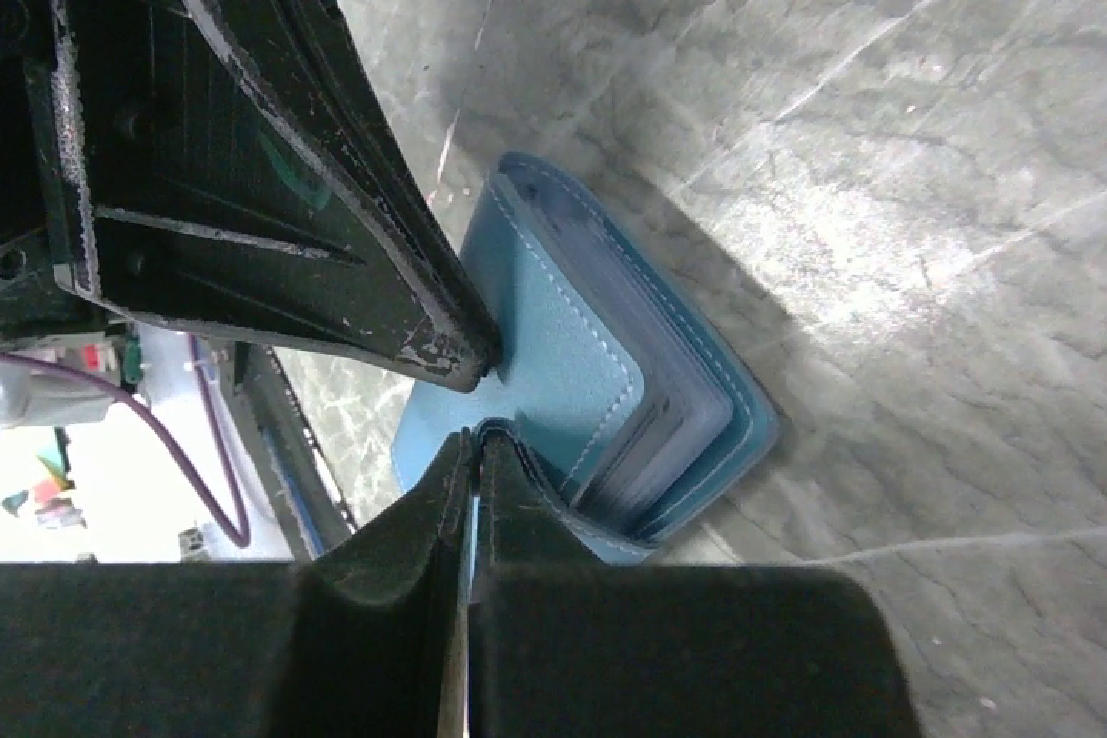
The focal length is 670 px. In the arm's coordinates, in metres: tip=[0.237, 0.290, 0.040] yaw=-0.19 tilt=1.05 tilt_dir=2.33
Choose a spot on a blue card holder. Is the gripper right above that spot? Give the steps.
Blue card holder: at (566, 383)
Spot straight below the gripper: (589, 416)
Gap right in the picture ≈ 0.020 m (measured in the arm's xy plane; from this camera angle, the point appears left of the landing spot)
Gap up in the picture ≈ 0.020 m
Picture right, in the arm's axes = (cos(yaw), sin(yaw)) = (cos(-0.19), sin(-0.19)) = (0.982, -0.189)
Picture up, in the arm's axes = (-sin(yaw), cos(yaw)) = (0.189, 0.982)
Move = gap right × picture right + gap up × picture up = 0.020 × (0.982, -0.189) + 0.020 × (0.189, 0.982) = (0.023, 0.016) m
Target = tip + move = (0.237, 0.290) + (0.023, 0.016) = (0.260, 0.306) m
Distance to move = √(0.023² + 0.016²) = 0.028 m
Lined up (within 0.02 m)? 0.028 ≥ 0.02, so no
